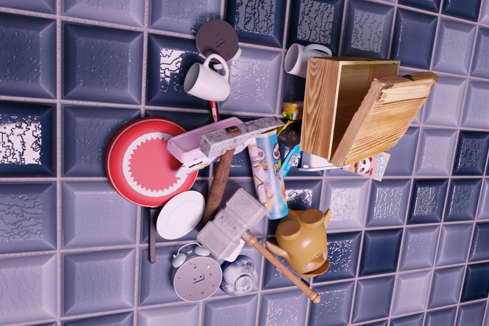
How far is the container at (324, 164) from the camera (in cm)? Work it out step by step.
Edge pixels: (301, 155), (349, 165)
True size ≈ 13.5 cm
Apparent size = √((349 - 301)² + (165 - 155)²) = 49 px
Focal length ≈ 420 px
Depth = focal length · true size / apparent size = 420 · 13.5 / 49 = 115.7 cm
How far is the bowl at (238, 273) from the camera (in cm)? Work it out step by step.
Edge pixels: (239, 255), (239, 296)
True size ≈ 11.0 cm
Apparent size = 296 - 255 = 41 px
Depth = focal length · true size / apparent size = 420 · 11.0 / 41 = 112.7 cm
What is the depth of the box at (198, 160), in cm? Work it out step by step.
Edge pixels: (166, 149), (242, 121)
True size ≈ 18.6 cm
Apparent size = √((242 - 166)² + (149 - 121)²) = 81 px
Depth = focal length · true size / apparent size = 420 · 18.6 / 81 = 96.4 cm
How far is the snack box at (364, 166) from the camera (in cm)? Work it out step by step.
Edge pixels: (342, 167), (381, 179)
True size ≈ 12.1 cm
Apparent size = √((381 - 342)² + (179 - 167)²) = 41 px
Depth = focal length · true size / apparent size = 420 · 12.1 / 41 = 124.0 cm
